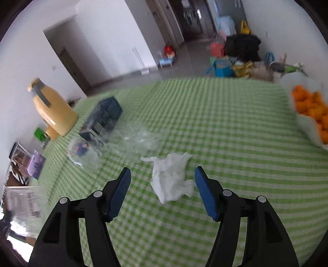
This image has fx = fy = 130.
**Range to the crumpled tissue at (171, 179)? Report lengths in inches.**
7.0 in

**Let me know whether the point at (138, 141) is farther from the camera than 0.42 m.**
no

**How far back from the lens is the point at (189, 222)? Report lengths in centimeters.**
14.3 cm

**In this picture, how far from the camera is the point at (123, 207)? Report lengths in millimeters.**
189 mm

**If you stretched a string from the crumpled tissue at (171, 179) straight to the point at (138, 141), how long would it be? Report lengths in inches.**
4.9 in

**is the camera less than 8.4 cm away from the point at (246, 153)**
no

